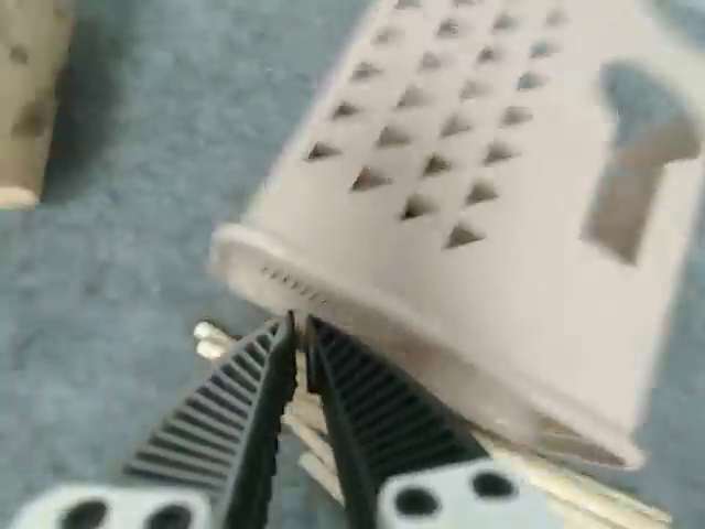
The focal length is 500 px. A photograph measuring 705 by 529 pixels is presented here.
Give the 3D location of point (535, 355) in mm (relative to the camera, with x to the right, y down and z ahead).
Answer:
(51, 25, 132)

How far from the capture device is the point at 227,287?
0.572 ft

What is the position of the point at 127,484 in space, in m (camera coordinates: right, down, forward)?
(-0.033, 0.035, 0.078)

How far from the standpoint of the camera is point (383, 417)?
3.71 inches

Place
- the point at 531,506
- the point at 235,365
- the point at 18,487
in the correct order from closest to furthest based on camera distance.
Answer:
the point at 531,506 → the point at 235,365 → the point at 18,487

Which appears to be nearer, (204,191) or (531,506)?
(531,506)

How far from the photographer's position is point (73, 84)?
17.2cm

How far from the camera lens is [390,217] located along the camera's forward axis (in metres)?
0.136

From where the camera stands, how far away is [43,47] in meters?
0.145

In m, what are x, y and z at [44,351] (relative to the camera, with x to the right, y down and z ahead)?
(-0.094, 0.029, 0.159)

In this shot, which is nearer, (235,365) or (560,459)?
(235,365)

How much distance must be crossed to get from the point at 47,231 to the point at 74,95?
1.87 inches

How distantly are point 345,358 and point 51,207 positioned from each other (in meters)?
0.118

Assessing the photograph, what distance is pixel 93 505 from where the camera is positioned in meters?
0.072

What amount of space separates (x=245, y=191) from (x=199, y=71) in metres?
0.047

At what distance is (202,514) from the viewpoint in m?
0.071

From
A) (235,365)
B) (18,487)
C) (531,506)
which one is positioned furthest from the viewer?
(18,487)

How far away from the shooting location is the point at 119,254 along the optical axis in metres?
0.169

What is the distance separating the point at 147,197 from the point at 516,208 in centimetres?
12.1

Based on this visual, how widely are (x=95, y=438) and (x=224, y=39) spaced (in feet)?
0.473

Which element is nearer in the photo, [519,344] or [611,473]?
[519,344]

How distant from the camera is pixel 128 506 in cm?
7.1

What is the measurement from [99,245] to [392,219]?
0.100 meters
